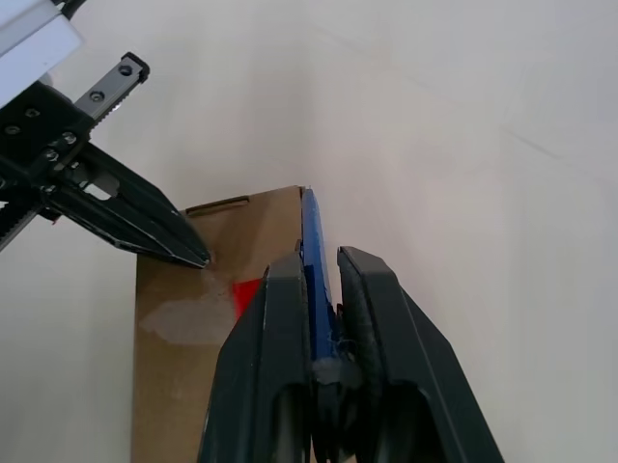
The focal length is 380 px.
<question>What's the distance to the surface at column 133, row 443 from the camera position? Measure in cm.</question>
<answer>15.0 centimetres.</answer>
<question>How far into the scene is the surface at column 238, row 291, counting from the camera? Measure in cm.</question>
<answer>16.3 centimetres.</answer>
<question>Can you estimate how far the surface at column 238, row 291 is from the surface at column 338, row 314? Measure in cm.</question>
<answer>9.0 centimetres.</answer>
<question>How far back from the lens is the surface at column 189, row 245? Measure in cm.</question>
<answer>16.2 centimetres.</answer>
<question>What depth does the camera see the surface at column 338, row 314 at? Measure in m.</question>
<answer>0.081 metres.</answer>
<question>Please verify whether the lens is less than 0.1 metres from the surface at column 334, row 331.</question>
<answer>Yes.</answer>
